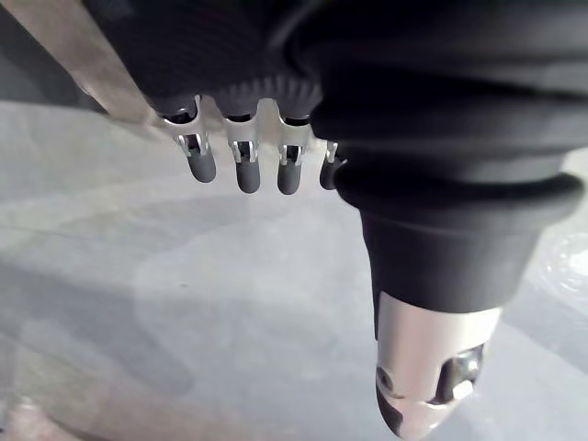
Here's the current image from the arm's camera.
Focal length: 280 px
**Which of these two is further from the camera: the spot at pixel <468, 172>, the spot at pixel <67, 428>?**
the spot at pixel <67, 428>

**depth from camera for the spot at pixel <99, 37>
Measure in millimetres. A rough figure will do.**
about 139 mm

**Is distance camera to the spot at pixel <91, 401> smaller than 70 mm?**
no

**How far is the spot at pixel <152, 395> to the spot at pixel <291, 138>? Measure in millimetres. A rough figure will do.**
about 152 mm

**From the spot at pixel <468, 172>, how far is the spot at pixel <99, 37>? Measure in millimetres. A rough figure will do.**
about 183 mm

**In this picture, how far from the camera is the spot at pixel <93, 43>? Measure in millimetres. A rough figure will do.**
about 140 mm

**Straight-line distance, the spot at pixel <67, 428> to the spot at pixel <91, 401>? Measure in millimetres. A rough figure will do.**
about 13 mm

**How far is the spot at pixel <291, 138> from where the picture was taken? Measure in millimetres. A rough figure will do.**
about 149 mm

